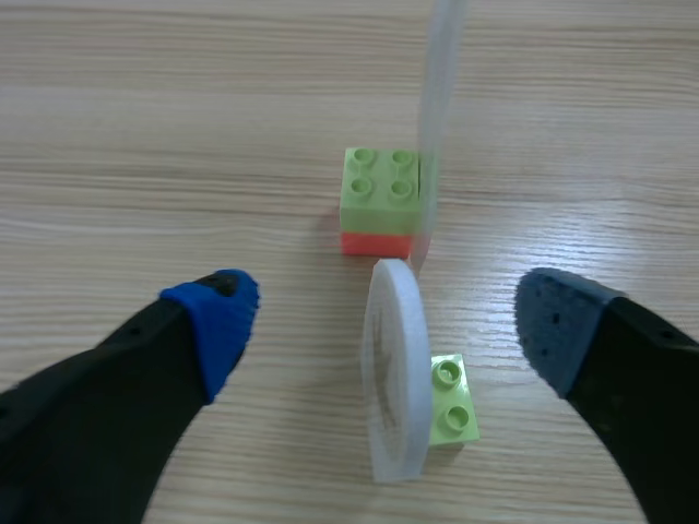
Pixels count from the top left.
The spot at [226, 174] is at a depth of 23.2 cm.
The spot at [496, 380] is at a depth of 18.0 cm.
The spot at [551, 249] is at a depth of 20.8 cm.
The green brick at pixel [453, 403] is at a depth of 15.4 cm.
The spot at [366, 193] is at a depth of 17.1 cm.
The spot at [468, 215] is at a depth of 21.7 cm.
